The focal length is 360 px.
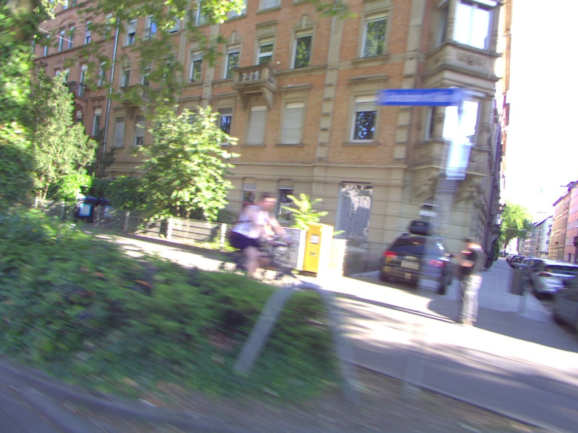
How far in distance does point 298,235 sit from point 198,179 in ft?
15.6

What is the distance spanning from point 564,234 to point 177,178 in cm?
8616

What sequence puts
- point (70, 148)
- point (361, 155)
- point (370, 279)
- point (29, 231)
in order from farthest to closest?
point (70, 148)
point (361, 155)
point (370, 279)
point (29, 231)

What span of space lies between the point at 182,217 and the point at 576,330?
483 inches

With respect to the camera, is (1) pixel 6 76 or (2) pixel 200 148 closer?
(1) pixel 6 76

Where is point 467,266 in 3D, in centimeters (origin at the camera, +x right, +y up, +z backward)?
(327, -89, -661)

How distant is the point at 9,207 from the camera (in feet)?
20.0

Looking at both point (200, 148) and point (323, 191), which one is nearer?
point (200, 148)

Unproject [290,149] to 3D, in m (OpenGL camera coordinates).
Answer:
(0.07, 3.16, -17.53)

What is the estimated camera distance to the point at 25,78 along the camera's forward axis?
651 centimetres

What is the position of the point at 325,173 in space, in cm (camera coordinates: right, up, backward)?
(165, 186, -1626)

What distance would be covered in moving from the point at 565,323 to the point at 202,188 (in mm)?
11124

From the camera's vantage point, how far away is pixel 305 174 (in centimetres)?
1696

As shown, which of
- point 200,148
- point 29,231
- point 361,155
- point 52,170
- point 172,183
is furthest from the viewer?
point 52,170

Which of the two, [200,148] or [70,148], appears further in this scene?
[70,148]

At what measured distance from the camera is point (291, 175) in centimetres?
1733

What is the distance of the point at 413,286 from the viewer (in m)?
10.2

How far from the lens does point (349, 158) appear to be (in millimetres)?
15773

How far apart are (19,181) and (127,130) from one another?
19547 mm

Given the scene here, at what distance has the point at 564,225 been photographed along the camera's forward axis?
7521 cm

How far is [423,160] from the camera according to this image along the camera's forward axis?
14.2 m

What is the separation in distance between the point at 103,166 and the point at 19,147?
1699cm

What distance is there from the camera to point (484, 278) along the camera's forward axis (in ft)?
58.1
